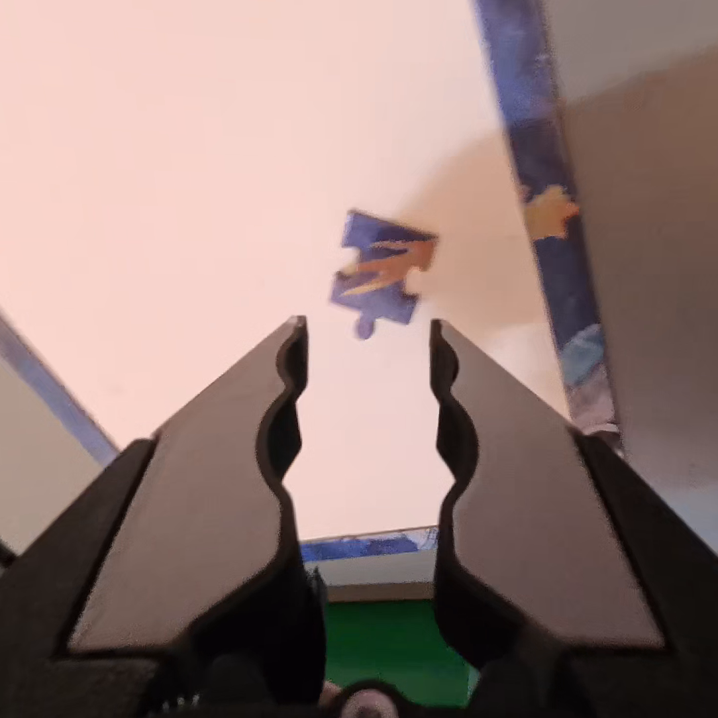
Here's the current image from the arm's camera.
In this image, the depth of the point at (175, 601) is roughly 6.6 cm.
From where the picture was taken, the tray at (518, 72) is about 13.0 cm away.
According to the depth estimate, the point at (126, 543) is 7.4 cm from the camera.
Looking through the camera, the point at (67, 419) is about 23.2 cm away.
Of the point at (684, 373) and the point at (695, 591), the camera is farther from the point at (684, 373).
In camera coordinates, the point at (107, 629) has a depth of 6.3 cm.
